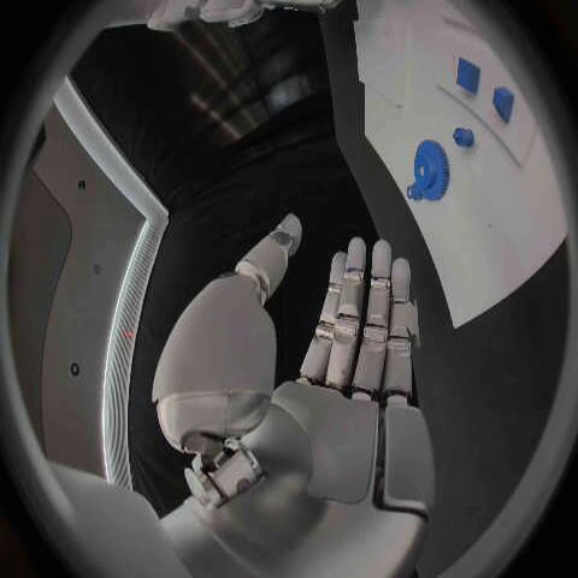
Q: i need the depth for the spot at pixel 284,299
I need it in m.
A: Roughly 0.667 meters.
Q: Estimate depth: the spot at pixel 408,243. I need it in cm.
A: Roughly 25.5 centimeters.
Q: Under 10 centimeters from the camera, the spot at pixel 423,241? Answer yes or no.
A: No.
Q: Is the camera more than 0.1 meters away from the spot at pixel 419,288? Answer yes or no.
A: Yes.
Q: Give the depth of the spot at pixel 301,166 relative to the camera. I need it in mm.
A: Roughly 915 millimeters.
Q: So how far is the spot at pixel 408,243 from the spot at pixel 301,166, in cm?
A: Roughly 86.9 centimeters.
